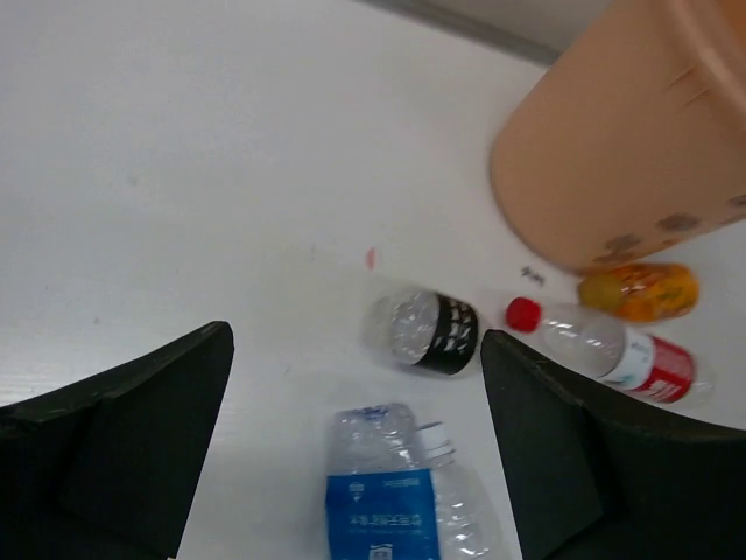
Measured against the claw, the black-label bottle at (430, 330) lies right.
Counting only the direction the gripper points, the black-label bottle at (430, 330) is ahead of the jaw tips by 11 cm.
